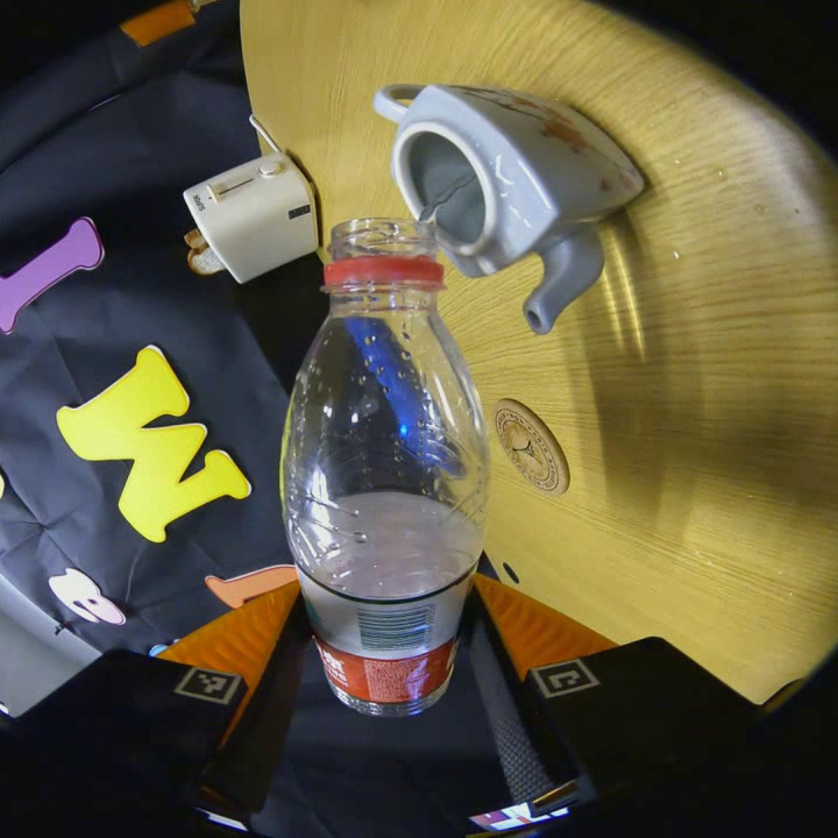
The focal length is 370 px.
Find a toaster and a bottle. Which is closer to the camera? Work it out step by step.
Toaster: pixel (253, 215), depth: about 33.4 cm
Bottle: pixel (386, 466), depth: about 8.4 cm
Comparison: 8.4 < 33.4
Closer: bottle
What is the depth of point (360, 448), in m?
0.084
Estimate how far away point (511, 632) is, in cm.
8.8
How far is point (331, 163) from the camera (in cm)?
29.0
